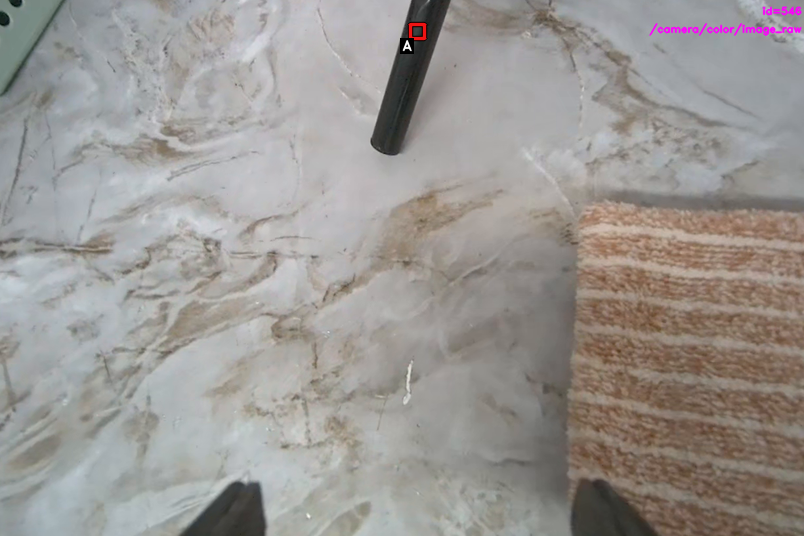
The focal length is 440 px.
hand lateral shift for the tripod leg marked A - left 0.3 cm
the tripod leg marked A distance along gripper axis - 14.6 cm
